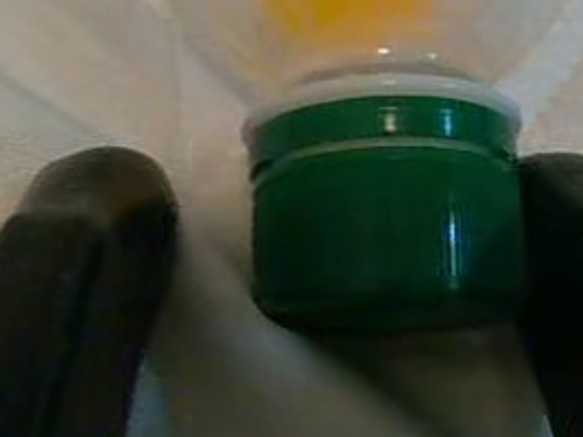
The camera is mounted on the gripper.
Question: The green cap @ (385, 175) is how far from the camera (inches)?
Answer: It's 3.4 inches away.

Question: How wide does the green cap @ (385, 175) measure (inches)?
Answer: My estimate is 1.1 inches.

